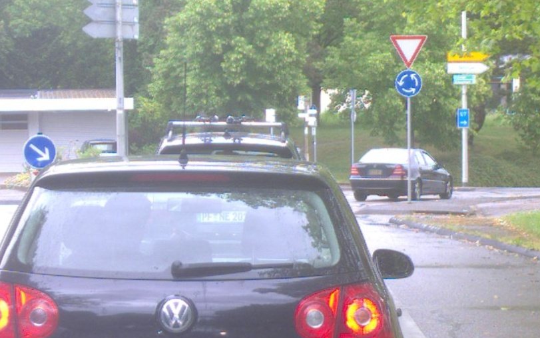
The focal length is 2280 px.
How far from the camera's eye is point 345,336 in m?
7.84

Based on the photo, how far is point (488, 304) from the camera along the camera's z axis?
22.2m

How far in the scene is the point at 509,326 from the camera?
64.5ft

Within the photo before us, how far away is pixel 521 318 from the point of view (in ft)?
67.3

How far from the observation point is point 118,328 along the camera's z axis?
7784 millimetres
